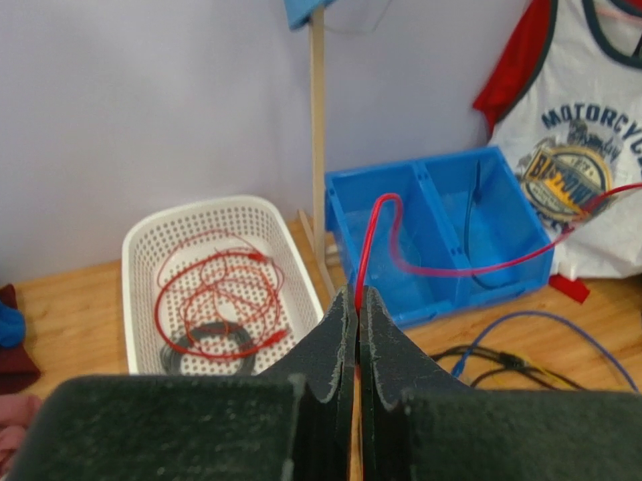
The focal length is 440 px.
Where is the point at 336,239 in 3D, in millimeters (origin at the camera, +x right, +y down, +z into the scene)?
(26, -1, 691)

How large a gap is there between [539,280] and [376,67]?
421mm

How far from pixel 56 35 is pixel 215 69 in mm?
181

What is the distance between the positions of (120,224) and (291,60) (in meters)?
0.382

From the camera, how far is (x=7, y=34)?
52.1cm

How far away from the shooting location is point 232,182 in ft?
2.439

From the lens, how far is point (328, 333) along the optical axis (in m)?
0.100

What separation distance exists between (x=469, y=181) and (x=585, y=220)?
20.2 centimetres

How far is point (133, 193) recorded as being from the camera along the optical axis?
2.308ft

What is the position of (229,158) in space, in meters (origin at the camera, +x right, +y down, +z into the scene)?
(-0.144, -0.131, 0.712)

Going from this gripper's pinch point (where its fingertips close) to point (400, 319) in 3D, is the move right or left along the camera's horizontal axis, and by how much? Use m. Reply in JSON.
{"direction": "right", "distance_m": 0.101}

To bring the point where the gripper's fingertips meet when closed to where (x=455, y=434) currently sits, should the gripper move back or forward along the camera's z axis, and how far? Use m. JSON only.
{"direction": "back", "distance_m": 0.119}

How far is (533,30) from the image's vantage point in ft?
2.206

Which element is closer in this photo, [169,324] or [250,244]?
[169,324]

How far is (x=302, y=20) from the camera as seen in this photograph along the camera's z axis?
408 millimetres

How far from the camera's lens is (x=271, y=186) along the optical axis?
77.4 cm

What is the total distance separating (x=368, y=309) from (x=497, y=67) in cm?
76.5

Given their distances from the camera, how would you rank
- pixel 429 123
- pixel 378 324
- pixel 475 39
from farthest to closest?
pixel 429 123 → pixel 475 39 → pixel 378 324

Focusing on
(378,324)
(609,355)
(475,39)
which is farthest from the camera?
(475,39)

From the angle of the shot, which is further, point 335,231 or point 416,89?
point 416,89

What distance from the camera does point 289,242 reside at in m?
0.673

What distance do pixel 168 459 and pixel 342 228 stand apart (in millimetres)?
583

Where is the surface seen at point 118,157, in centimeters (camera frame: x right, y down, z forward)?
(-29.1, -12.1, 65.7)

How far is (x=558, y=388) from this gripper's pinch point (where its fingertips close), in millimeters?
541

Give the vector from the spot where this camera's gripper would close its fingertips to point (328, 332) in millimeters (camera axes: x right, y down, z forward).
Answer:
(-11, 1, -48)

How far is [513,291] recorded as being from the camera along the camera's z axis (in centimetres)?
63.9

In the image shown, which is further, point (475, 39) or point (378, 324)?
point (475, 39)
